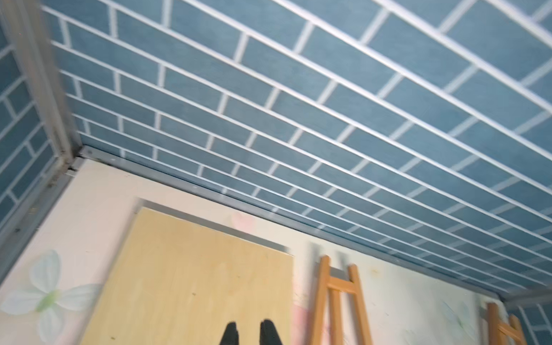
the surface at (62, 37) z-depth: 12 inches.
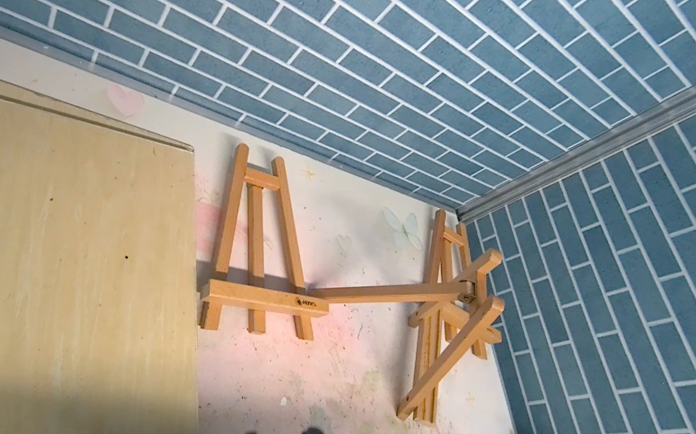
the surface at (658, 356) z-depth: 33 inches.
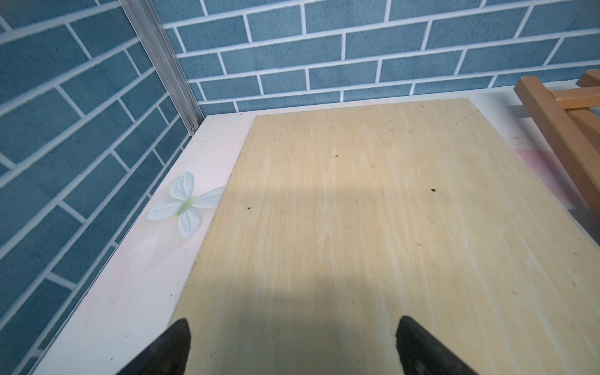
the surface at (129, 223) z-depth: 13 inches.
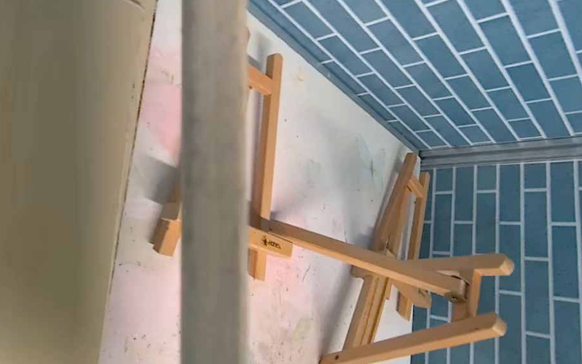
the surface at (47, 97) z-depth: 13 inches.
